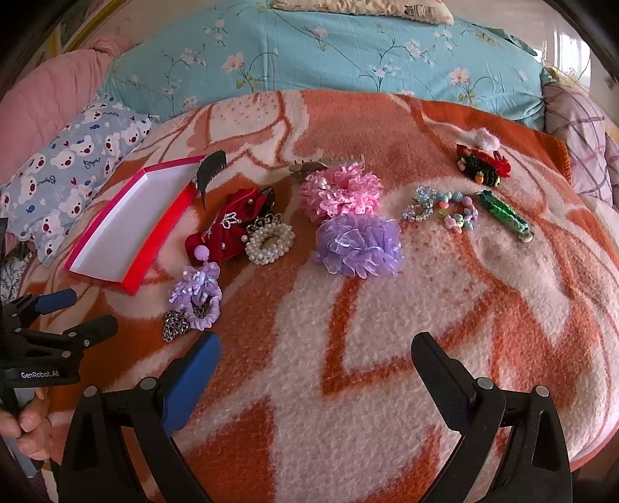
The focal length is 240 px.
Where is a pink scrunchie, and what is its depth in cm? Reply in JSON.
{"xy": [340, 191], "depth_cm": 22.8}
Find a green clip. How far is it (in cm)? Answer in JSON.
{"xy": [503, 214], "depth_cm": 21.3}
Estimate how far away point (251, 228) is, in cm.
27.9
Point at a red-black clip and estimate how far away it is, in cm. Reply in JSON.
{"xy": [481, 164], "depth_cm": 26.7}
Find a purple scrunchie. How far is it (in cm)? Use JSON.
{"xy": [358, 243], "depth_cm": 17.0}
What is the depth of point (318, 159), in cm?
37.5
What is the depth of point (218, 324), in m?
0.187
